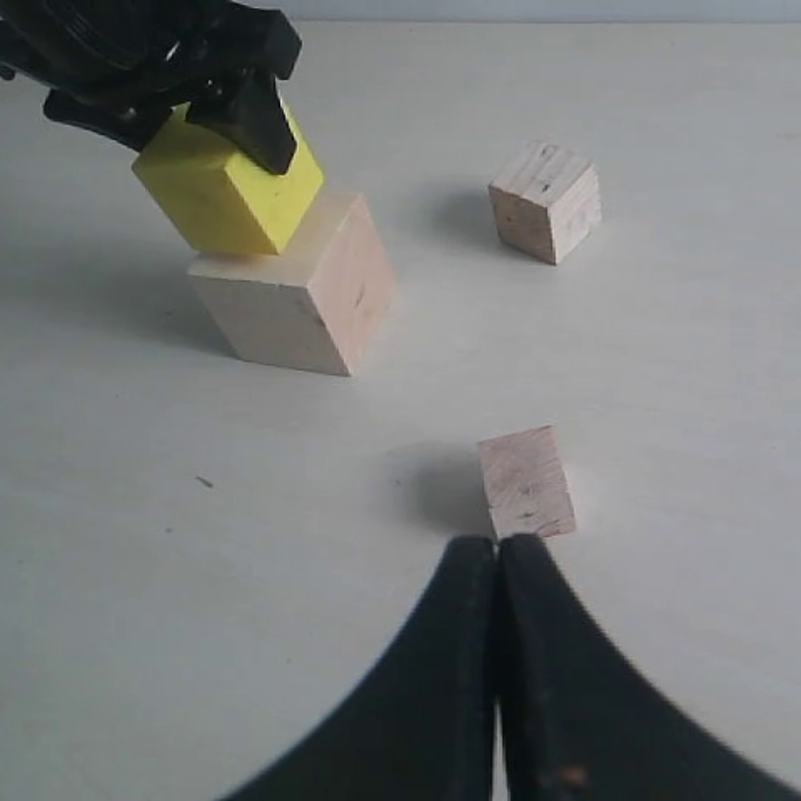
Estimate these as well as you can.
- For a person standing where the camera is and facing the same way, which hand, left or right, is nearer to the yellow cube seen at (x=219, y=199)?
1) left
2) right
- 1
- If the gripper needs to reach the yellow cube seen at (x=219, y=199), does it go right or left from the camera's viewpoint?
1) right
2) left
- 2
